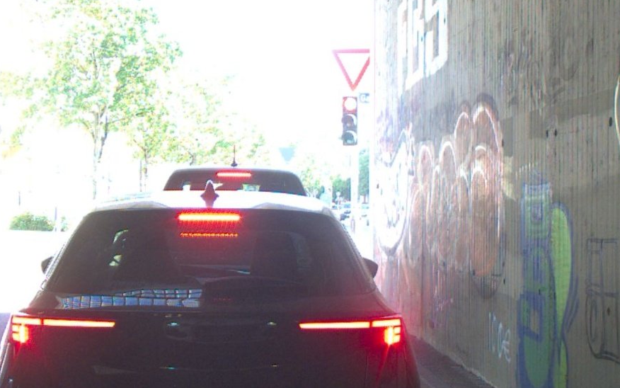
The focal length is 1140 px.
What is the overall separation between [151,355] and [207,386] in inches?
9.5

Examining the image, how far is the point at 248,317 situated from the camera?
435 centimetres

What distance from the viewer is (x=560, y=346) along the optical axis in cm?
747

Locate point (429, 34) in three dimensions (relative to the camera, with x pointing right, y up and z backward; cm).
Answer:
(123, 156, -1183)

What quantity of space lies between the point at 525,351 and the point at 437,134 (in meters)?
3.60

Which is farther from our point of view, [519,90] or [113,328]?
[519,90]

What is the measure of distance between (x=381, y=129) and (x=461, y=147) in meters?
4.99

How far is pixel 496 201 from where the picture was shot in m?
9.12

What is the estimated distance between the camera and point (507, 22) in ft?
28.8

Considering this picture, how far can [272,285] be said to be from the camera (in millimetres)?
4431

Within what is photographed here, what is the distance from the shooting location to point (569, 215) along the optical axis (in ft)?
23.8

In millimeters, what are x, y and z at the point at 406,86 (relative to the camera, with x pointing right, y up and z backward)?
(1116, 1194, -13298)

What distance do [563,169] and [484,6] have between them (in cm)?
255

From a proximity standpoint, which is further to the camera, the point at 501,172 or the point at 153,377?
the point at 501,172

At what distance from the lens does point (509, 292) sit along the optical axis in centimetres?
867

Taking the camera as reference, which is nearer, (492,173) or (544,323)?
(544,323)

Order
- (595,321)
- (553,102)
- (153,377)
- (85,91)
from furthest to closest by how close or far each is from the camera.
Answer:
(85,91), (553,102), (595,321), (153,377)

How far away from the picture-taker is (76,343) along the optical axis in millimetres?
4316

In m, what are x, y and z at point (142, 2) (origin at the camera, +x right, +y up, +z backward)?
(-8.54, 9.30, -57.95)

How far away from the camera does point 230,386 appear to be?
169 inches

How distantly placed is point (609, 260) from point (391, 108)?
8.13 m

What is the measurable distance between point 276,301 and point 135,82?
2301 inches

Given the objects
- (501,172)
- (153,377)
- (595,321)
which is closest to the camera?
(153,377)
